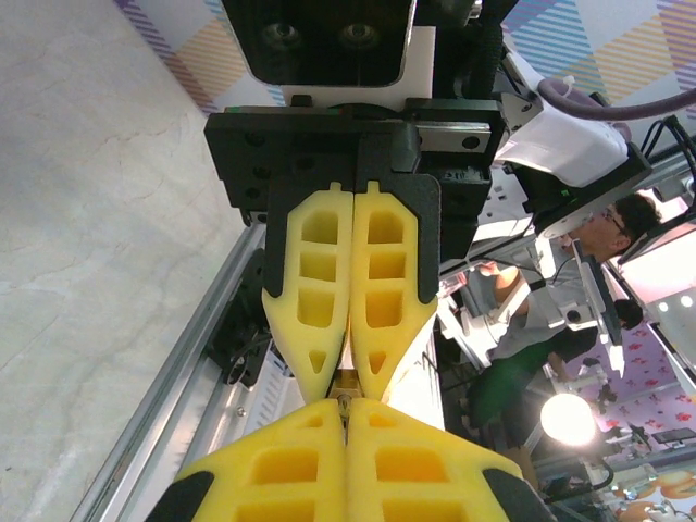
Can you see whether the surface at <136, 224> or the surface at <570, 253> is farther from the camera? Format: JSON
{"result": "surface at <570, 253>"}

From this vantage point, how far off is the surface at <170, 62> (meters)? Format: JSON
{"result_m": 0.68}

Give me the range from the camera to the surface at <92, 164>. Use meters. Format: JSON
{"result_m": 0.41}

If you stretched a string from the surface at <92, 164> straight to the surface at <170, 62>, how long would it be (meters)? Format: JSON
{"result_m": 0.35}

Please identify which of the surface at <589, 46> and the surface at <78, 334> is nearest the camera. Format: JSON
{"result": "surface at <78, 334>"}

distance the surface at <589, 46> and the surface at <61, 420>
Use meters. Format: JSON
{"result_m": 0.76}

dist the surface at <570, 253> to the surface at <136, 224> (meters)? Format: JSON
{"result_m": 0.67}

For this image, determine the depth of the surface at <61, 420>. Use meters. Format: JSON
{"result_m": 0.29}

